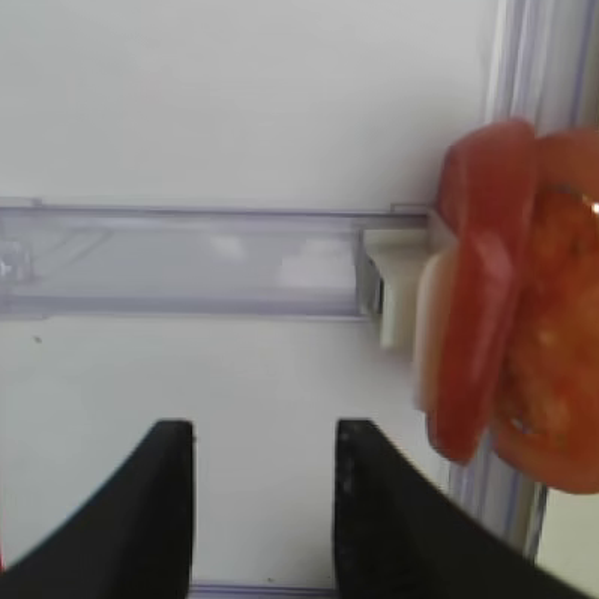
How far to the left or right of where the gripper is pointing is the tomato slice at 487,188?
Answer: 4.7 cm right or so.
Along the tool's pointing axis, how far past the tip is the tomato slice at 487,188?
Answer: Around 5.1 cm to go.
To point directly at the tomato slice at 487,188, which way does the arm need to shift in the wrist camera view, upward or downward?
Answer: Move up in the image.
